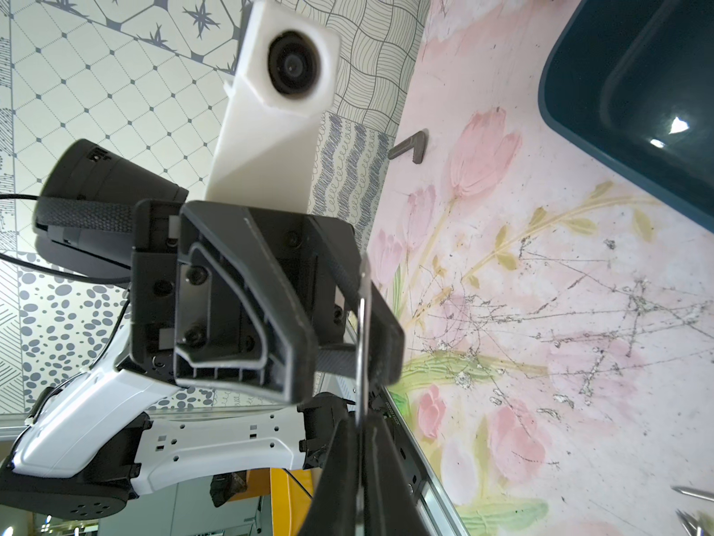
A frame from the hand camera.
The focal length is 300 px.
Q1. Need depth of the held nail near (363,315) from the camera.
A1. 0.087m

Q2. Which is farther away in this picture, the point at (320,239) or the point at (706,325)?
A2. the point at (706,325)

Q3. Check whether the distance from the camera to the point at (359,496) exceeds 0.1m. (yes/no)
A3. no

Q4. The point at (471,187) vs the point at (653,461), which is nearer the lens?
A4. the point at (653,461)

